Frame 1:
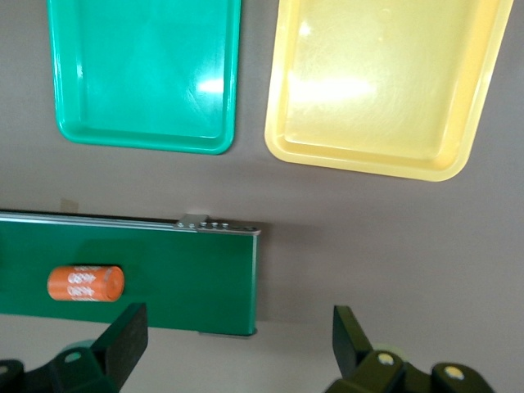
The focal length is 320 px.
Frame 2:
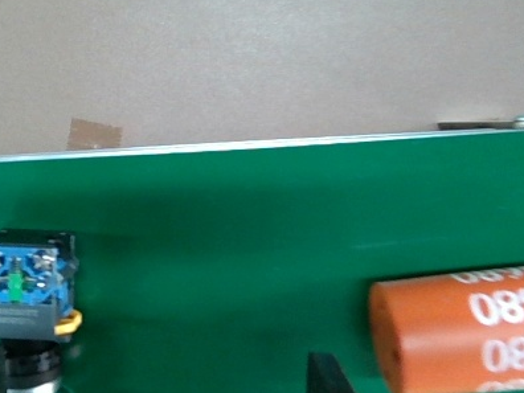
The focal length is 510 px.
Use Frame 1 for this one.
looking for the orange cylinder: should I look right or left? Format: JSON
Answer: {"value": "left"}
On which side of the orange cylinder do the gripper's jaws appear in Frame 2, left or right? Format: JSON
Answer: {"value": "left"}
